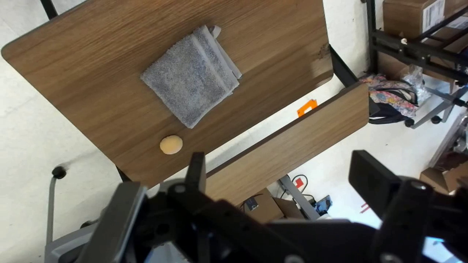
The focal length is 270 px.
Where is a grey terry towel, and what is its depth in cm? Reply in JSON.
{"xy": [192, 77], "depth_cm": 59.0}
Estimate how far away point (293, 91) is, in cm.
72.7
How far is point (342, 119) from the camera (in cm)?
66.8
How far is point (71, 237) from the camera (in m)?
1.042
